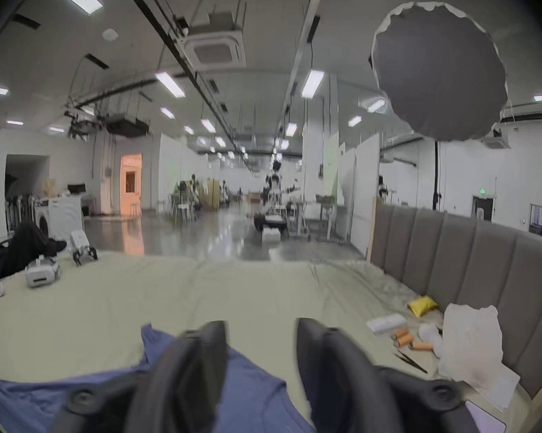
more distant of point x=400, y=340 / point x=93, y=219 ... point x=93, y=219
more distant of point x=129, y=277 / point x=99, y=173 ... point x=99, y=173
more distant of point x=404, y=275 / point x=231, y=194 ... point x=231, y=194
